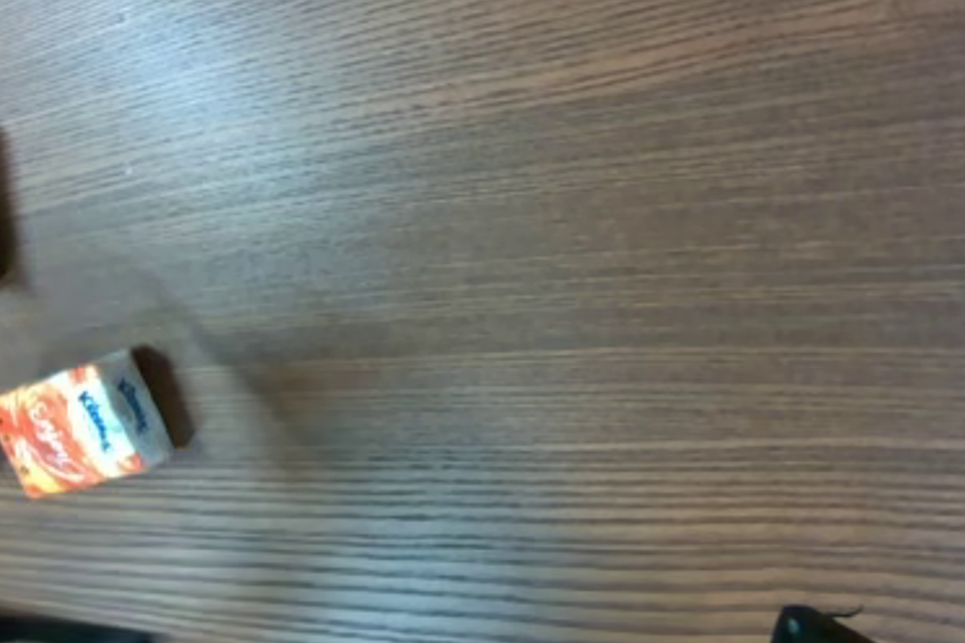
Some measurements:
Determine whether the snack bag near (76, 423) is narrower than 9 centimeters. Answer yes or no.
Answer:
yes
